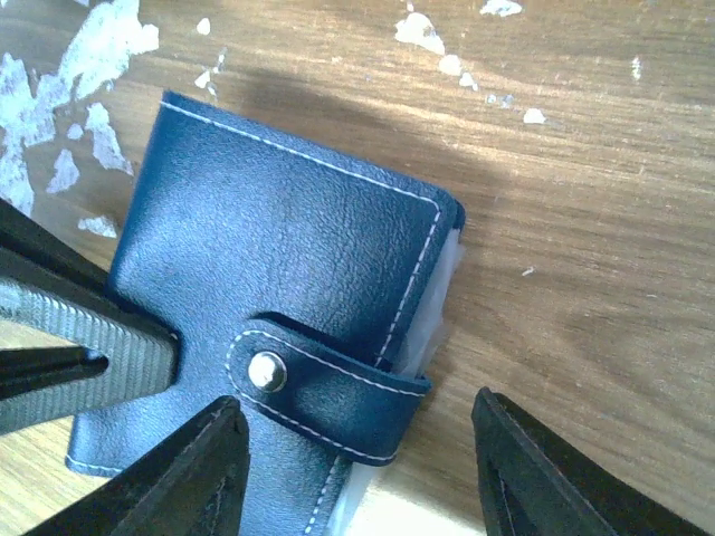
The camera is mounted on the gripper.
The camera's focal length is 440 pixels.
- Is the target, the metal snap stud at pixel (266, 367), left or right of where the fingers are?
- Aligning the TCP with the metal snap stud at pixel (266, 367) requires a shift to the left.
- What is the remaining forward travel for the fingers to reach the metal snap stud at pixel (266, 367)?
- The approach-axis offset between the TCP and the metal snap stud at pixel (266, 367) is 0.007 meters.
